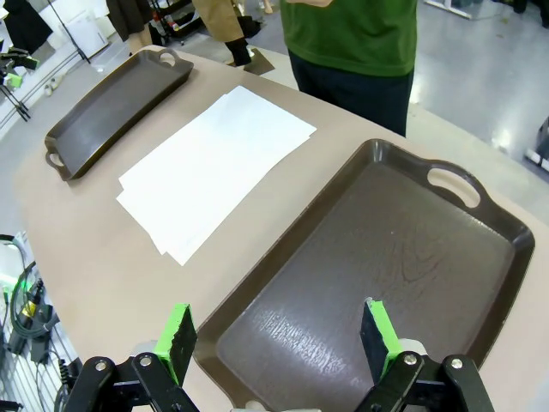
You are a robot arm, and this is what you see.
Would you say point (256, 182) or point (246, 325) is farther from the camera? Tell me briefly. Point (256, 182) is deeper.
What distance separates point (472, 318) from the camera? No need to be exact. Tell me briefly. Close to 300 mm.
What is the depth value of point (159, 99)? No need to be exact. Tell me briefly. Somewhere near 619 mm.
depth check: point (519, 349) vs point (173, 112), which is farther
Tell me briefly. Looks like point (173, 112).
